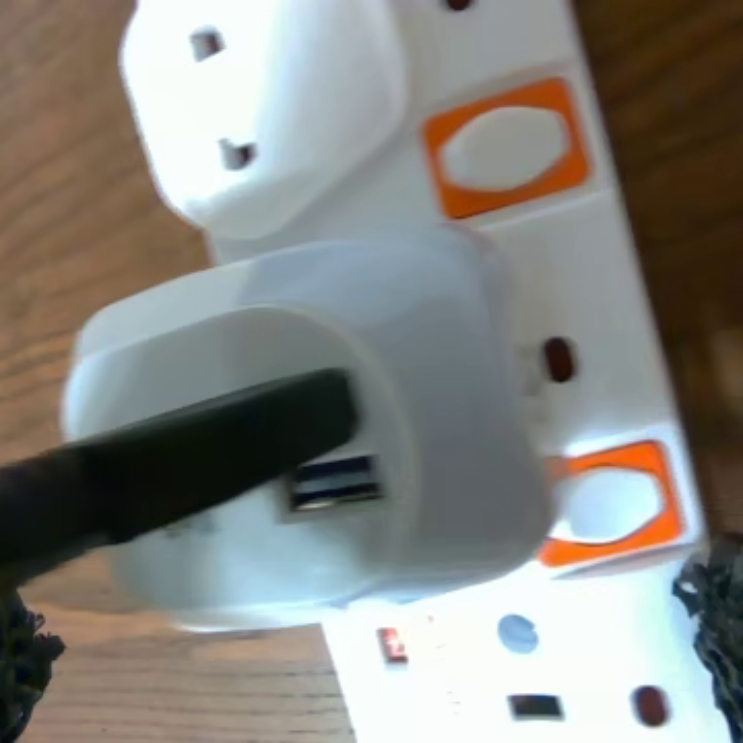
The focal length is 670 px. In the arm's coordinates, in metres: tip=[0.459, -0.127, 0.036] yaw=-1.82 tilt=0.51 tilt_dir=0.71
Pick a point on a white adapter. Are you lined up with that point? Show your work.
White adapter: at (399, 523)
Where the gripper would land: (339, 613)
Error right in the image ~ 0.013 m
Error up in the image ~ 0.021 m
Image right, in the arm's axes = (cos(yaw), sin(yaw)) = (cos(-1.82), sin(-1.82)) = (-0.247, -0.969)
Image up, in the arm's axes = (-sin(yaw), cos(yaw)) = (0.969, -0.247)
Move = error right * image right + error up * image up = 0.013 * (-0.247, -0.969) + 0.021 * (0.969, -0.247) = (0.017, -0.018) m
Goal = tip + move = (0.459, -0.127) + (0.017, -0.018) = (0.476, -0.145) m
Distance to move = sqrt(0.017**2 + (-0.018)**2) = 0.025 m
Lined up (within 0.02 m)? 0.025 >= 0.02, so no
